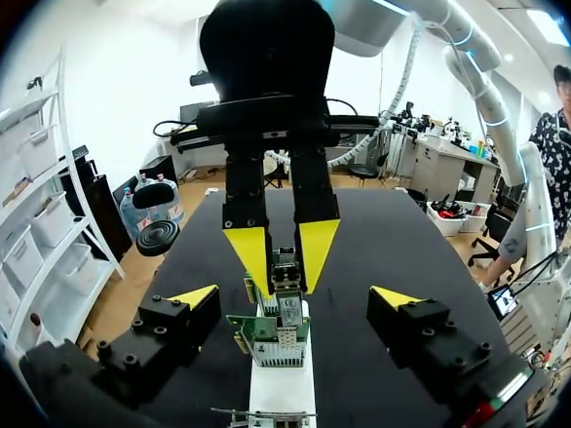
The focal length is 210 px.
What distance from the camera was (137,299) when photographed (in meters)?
1.074

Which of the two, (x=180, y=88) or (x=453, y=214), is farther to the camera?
(x=180, y=88)

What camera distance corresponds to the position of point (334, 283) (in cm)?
34.5

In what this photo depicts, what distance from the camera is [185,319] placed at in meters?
0.066

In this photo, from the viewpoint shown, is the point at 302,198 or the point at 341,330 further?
the point at 341,330

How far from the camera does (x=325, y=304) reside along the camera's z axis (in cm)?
30.8

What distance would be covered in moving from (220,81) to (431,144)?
207.6 cm

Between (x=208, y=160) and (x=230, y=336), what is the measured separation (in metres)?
3.315

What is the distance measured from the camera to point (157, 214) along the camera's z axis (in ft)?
5.628

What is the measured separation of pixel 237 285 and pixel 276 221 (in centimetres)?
20.8

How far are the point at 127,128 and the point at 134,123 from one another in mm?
147

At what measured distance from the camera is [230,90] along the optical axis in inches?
4.02

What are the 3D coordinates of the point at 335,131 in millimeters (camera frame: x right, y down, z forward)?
(33, -55, 125)

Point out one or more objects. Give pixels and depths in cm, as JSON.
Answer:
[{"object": "small metal optical module", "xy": [286, 271], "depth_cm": 10.1}]

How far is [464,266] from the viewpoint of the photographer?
327 mm

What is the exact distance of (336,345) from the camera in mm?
244

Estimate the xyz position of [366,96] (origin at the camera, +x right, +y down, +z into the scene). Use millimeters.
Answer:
(1154, -1701, 2429)

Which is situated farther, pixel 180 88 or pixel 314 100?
pixel 180 88
